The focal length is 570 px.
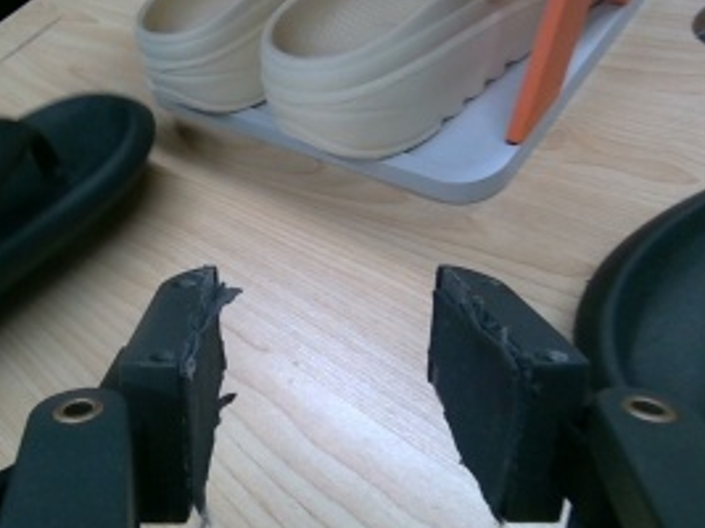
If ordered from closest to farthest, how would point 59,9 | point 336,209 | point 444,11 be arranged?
point 444,11 < point 336,209 < point 59,9

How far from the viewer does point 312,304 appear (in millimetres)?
240

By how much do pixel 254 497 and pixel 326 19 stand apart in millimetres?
220

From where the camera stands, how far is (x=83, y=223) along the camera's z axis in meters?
0.258

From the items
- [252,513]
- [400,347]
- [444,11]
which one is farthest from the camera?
[444,11]

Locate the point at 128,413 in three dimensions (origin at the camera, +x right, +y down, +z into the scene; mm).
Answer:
(-28, 19, 68)

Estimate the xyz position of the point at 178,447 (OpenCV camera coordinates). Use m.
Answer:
(-0.023, 0.024, 0.072)

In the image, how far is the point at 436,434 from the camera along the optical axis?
19.8cm

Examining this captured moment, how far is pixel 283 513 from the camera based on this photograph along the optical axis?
7.46 inches

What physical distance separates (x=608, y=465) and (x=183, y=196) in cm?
26.7

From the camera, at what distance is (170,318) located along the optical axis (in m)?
0.083

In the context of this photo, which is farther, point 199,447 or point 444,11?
point 444,11

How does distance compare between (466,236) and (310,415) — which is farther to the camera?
(466,236)

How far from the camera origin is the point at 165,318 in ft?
0.273

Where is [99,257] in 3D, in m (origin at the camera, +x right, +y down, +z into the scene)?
(-0.131, -0.004, 0.283)

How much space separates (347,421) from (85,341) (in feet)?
0.431

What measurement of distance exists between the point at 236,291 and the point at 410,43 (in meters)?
0.125

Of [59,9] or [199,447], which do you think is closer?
[199,447]

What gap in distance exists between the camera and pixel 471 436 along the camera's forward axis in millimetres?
92

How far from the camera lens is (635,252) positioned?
0.655 ft

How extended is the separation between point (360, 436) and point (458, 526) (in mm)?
43

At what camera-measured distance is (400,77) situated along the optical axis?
0.241 meters

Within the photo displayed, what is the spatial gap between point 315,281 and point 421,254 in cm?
4.6
